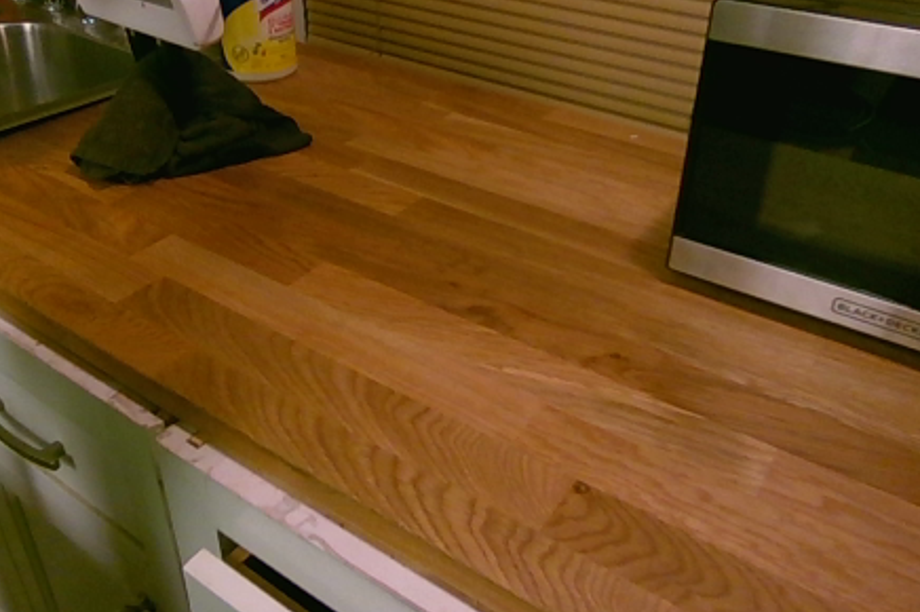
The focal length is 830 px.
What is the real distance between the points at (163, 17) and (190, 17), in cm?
4.6
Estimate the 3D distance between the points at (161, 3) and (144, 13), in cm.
3.4
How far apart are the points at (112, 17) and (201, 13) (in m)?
0.139
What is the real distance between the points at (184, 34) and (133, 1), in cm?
7.5
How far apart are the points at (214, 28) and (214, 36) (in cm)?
0.8
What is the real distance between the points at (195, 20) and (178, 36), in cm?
3.7
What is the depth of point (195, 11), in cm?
80.3
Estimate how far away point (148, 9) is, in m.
0.838
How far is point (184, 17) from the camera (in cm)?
80.2
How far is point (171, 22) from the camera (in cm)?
82.5
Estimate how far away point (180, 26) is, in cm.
82.0
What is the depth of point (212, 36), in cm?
82.7
